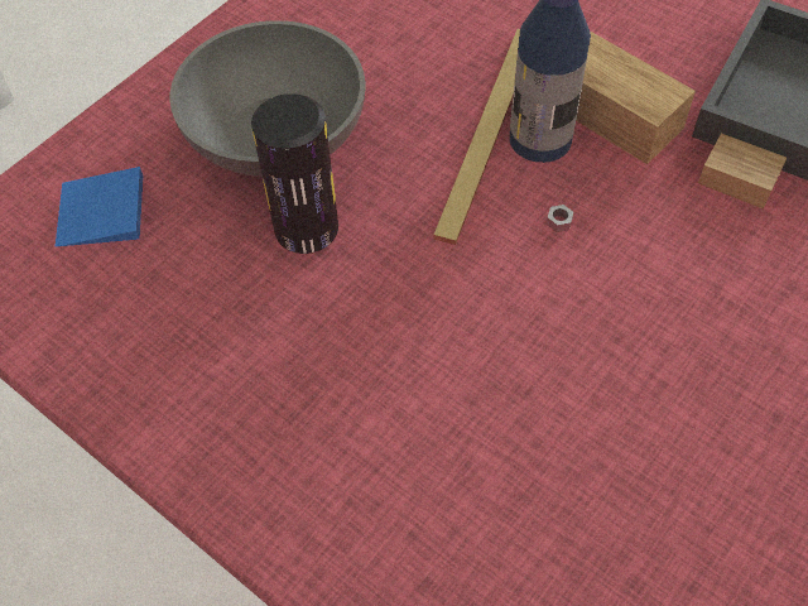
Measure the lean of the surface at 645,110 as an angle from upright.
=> 89°
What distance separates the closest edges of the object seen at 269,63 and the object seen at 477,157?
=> 10 centimetres
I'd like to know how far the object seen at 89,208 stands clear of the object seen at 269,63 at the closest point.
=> 5 centimetres
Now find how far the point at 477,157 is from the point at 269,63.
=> 21 centimetres
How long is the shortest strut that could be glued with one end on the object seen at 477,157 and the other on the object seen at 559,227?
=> 6 centimetres
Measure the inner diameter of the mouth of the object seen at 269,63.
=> 15 centimetres
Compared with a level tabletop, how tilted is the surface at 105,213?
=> 10°
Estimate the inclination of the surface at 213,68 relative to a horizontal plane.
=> 62°
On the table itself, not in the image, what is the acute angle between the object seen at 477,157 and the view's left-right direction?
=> 71°
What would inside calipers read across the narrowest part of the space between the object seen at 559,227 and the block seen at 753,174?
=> 12 centimetres
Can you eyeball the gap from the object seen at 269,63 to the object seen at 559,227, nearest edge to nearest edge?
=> 17 centimetres
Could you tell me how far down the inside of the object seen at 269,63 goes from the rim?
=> 5 centimetres
